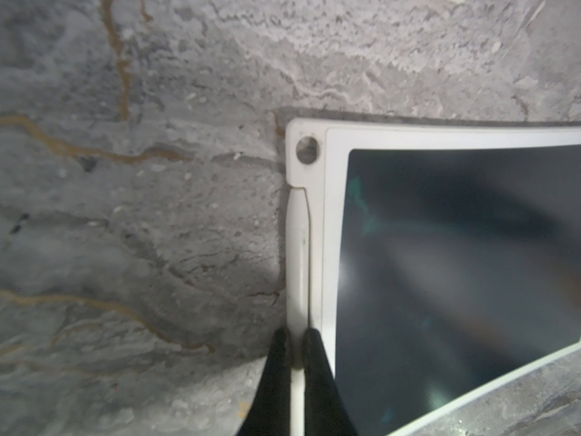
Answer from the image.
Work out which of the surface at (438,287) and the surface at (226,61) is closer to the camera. The surface at (226,61) is closer.
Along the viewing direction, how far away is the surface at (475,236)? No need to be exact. Around 0.11 m.
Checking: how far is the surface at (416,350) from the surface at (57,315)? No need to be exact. I'd say 0.14 m.
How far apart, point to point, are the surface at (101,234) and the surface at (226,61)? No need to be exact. Straight line: 0.05 m.
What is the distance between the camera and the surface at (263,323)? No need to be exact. Close to 0.09 m.
